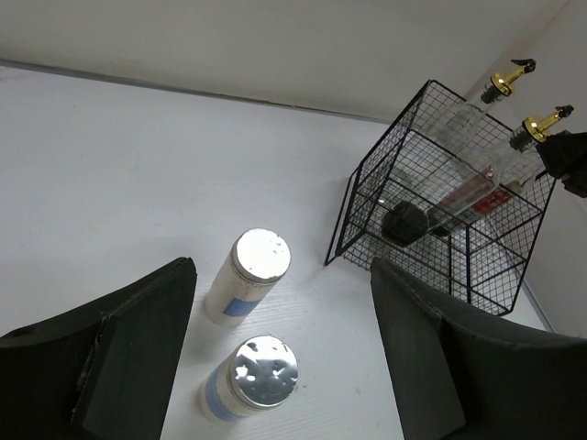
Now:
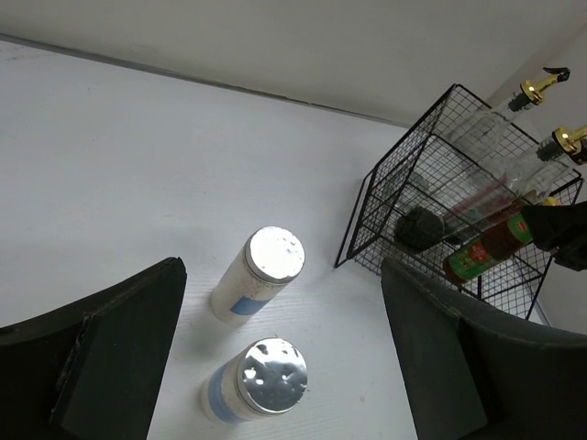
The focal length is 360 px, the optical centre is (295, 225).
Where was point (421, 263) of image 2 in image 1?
[409, 256]
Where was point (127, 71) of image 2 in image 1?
[110, 86]
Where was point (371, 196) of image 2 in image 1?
[357, 193]
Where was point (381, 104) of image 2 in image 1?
[363, 102]
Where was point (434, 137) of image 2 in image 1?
[412, 133]
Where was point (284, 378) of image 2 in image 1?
[275, 373]
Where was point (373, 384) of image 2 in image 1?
[368, 376]
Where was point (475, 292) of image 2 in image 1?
[464, 281]
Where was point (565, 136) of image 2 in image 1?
[534, 125]
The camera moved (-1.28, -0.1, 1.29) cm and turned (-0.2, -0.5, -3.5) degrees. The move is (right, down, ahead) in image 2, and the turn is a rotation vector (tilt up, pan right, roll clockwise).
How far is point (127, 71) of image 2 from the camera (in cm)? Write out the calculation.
In image 1: (110, 86)
Lens distortion: small
With the camera's turn undone = (110, 86) rotated by (0.2, 0.5, 3.5) degrees = (123, 74)
Disparity in x = 123 - 127 = -4 px, too small to triangulate
Depth ~ 56.2 cm
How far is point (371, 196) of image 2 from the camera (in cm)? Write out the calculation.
In image 1: (357, 193)
Lens distortion: small
With the camera's turn undone = (357, 193) rotated by (0.2, 0.5, 3.5) degrees = (362, 196)
Disparity in x = 362 - 371 = -9 px, too small to triangulate
Depth ~ 62.0 cm
